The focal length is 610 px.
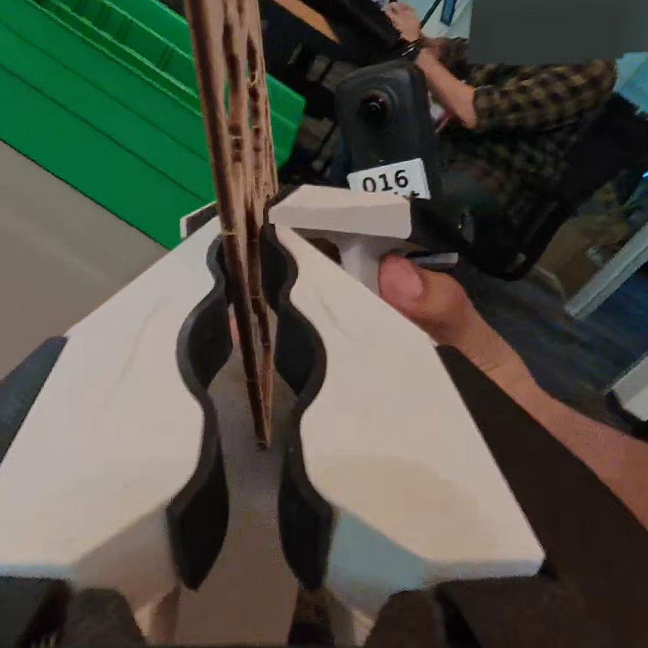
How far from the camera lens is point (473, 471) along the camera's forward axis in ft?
0.255

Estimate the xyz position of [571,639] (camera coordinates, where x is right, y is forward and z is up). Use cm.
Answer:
(2.3, 6.3, -3.0)

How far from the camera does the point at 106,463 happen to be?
7.4 cm

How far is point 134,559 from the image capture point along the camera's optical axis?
0.216 ft

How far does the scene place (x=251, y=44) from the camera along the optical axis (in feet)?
0.428

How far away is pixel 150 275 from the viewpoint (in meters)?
0.107

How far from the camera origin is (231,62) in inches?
4.12

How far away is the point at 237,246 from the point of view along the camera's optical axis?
11.3 centimetres

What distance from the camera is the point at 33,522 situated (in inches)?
2.62

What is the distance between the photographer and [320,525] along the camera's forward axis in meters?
0.073
